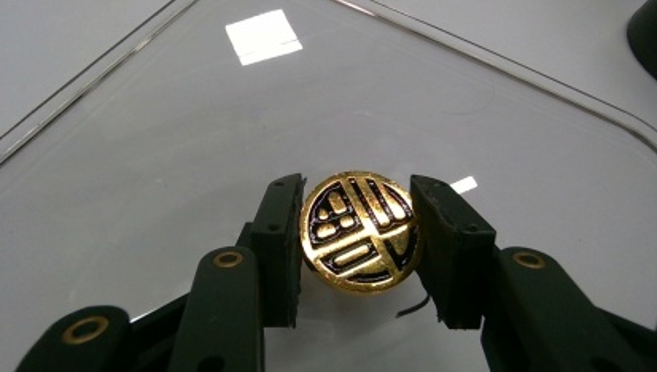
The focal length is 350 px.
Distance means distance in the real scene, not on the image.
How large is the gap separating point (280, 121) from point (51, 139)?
88 mm

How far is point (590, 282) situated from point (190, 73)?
181 mm

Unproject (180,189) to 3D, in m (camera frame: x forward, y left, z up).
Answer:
(0.127, 0.055, -0.001)

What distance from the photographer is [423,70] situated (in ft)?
0.545

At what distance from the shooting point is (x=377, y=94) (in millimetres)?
156

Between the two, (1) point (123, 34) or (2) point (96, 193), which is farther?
(1) point (123, 34)

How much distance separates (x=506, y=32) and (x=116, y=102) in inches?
7.70

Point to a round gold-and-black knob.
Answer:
(360, 231)

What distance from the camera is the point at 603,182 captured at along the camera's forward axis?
148mm

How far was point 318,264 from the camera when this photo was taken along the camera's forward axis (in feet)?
0.284

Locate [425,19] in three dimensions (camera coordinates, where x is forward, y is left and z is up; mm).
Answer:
(184, -52, 89)

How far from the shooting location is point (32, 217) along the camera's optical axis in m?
0.117

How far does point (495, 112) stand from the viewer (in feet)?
0.523

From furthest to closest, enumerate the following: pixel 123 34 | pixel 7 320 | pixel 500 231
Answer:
pixel 123 34
pixel 500 231
pixel 7 320

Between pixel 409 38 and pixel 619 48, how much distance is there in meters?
0.121

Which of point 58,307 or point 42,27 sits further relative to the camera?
point 42,27

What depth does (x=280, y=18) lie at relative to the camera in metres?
0.173

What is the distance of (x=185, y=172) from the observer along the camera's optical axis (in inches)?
5.13
